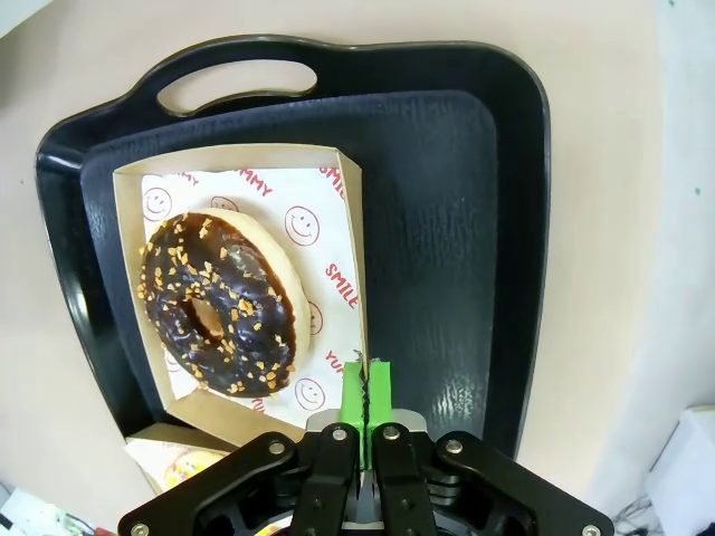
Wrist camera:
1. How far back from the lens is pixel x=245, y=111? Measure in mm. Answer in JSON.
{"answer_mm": 188}
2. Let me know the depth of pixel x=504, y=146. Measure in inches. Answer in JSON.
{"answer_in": 7.0}
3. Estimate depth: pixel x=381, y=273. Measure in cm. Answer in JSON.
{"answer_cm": 21.3}
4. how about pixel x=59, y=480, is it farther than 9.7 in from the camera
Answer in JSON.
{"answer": true}
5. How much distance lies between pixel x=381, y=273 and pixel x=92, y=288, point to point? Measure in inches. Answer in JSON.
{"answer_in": 7.6}
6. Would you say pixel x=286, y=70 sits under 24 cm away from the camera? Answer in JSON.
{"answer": true}
